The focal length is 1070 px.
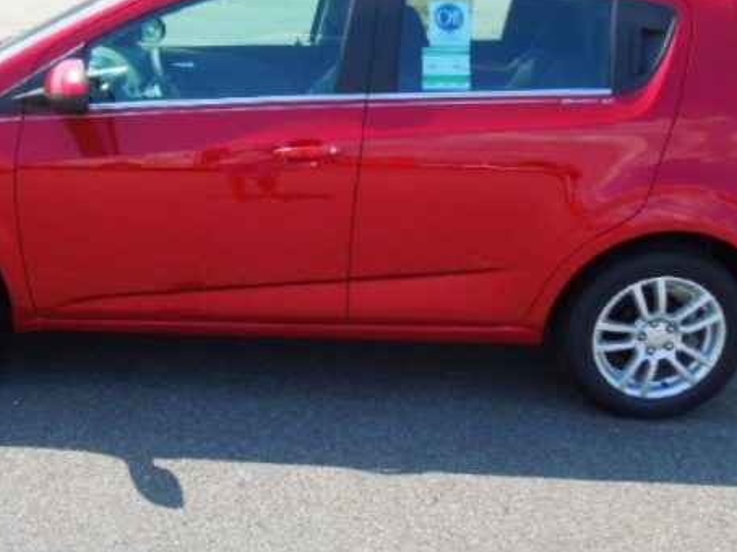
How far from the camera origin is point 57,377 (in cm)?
436

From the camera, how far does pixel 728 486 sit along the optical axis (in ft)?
13.0

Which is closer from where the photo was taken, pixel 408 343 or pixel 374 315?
pixel 374 315

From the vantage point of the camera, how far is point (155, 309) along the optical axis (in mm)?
4140

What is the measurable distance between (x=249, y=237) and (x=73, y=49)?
38.6 inches

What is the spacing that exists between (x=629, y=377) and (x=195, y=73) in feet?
6.78

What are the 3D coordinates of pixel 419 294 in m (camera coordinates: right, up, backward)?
(0.19, -0.07, -4.19)

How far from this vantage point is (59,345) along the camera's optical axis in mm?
4681

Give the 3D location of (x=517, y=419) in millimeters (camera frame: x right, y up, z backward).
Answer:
(580, -566, -4322)

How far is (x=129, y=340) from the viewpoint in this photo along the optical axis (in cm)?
480

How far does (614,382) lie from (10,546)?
2.38 m

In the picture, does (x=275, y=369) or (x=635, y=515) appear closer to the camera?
(x=635, y=515)

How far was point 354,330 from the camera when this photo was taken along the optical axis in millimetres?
4242

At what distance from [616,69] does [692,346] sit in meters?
1.12

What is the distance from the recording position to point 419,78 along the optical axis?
4.08 metres

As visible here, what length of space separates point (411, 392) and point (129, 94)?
168 centimetres

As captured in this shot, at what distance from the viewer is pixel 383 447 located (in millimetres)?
4013

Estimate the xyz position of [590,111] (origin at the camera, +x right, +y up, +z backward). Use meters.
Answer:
(0.82, 0.62, -4.09)

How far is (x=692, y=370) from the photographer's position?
4.34 m

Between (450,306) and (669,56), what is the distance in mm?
1251
